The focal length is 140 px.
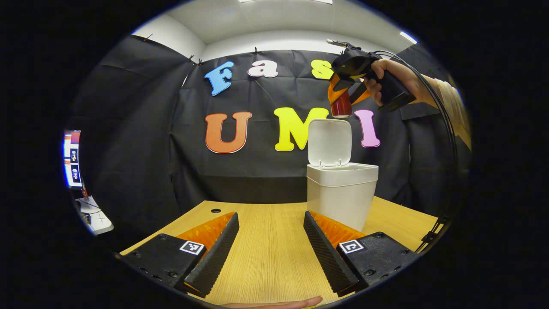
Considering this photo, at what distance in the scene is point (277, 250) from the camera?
1.030 ft

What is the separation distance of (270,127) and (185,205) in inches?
30.74

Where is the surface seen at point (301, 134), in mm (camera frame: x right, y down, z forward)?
(163, -152, 753)

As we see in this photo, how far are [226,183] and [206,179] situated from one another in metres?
0.125

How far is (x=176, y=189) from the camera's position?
0.698 meters

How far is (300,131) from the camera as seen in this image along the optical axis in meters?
0.754

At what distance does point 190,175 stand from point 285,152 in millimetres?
590

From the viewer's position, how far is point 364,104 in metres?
0.730

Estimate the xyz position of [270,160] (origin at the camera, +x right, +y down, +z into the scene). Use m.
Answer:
(-0.011, 0.010, 0.745)

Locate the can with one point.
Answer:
(342, 105)

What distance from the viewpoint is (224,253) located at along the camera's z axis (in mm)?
81

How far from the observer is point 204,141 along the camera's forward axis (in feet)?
2.425

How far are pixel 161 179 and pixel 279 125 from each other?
2.616 feet

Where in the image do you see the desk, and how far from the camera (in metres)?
(266, 253), 0.298 metres

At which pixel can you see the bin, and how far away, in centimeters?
(342, 193), 28.5 centimeters

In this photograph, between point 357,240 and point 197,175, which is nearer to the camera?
point 357,240

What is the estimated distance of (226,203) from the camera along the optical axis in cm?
71.8

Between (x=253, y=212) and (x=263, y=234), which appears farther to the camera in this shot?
(x=253, y=212)

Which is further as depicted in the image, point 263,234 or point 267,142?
point 267,142

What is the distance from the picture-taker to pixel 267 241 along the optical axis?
1.196ft
